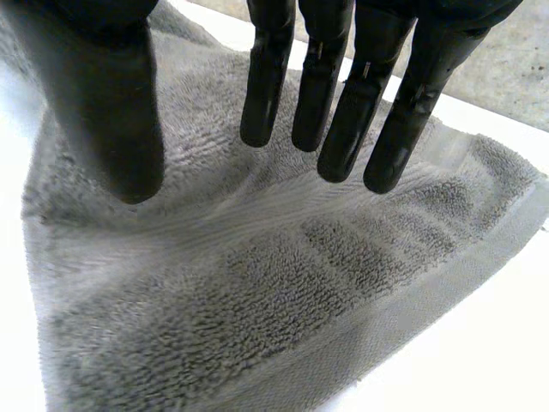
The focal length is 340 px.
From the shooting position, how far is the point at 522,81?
1.667 feet

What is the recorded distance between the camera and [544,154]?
16.87 inches

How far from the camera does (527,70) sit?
50.0 centimetres

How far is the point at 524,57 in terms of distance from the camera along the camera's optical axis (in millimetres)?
496

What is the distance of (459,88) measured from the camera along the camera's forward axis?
1.825ft

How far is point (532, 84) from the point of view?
0.504 m

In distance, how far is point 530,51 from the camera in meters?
0.490

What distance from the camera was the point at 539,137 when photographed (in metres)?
0.486

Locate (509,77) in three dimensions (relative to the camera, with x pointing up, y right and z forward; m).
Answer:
(0.193, 0.366, 0.515)

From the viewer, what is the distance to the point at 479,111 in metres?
0.530
